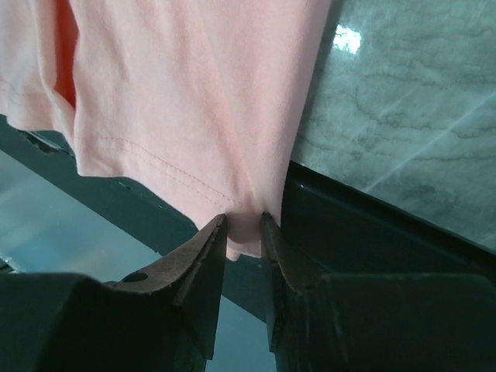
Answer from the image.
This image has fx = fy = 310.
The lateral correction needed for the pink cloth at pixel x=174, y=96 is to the left.
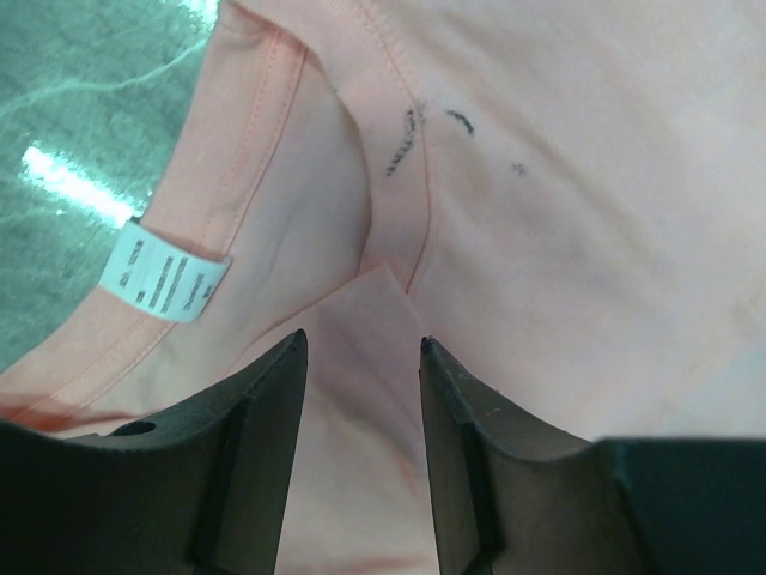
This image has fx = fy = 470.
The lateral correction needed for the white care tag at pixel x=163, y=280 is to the left.
